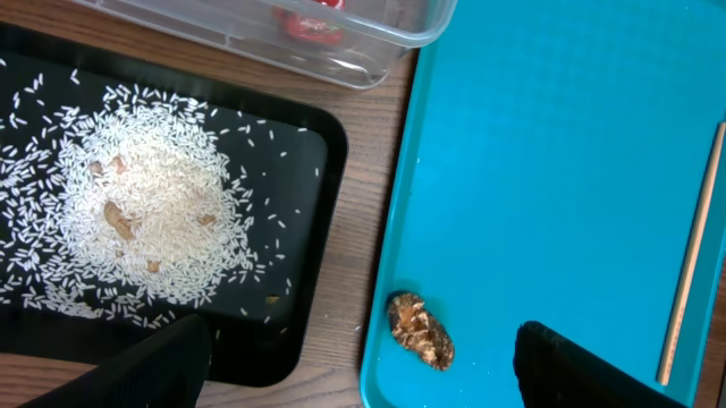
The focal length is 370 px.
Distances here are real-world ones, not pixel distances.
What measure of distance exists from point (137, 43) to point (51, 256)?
0.156 m

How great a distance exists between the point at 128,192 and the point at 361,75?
0.598ft

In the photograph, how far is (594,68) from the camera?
30.4 cm

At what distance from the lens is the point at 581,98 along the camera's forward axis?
30.4cm

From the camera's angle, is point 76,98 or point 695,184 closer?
point 76,98

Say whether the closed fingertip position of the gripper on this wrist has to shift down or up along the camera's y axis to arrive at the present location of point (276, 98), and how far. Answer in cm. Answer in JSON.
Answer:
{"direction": "up", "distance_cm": 10.6}

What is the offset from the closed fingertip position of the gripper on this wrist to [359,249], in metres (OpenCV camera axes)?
(-0.003, 0.001, 0.189)

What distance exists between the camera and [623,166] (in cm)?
31.5

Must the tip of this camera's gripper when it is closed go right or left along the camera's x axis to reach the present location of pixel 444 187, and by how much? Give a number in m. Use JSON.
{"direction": "right", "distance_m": 0.064}

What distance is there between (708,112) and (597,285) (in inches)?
7.25

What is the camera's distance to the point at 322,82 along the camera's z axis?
27.2cm

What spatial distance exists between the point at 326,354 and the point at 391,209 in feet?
0.406

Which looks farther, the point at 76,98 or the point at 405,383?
the point at 405,383

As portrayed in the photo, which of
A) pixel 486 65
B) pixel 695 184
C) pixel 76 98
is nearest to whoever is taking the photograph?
pixel 76 98

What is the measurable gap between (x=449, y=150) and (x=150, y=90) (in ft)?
0.720

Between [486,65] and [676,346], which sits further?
[676,346]

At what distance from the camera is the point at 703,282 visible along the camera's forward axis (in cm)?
32.7

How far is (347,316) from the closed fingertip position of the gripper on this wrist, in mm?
199

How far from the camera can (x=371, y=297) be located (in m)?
0.288

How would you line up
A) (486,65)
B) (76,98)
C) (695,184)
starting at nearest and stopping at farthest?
(76,98) → (486,65) → (695,184)

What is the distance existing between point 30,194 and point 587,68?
0.425 m

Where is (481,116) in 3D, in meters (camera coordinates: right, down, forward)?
(0.093, -0.071, 0.291)

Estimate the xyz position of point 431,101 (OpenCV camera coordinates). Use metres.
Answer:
(0.052, -0.080, 0.284)

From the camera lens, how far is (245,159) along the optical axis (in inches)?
10.36

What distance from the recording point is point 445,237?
0.293 metres

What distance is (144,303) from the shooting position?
0.258m

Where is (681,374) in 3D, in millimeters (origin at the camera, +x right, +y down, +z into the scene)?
(287, 154, 331)
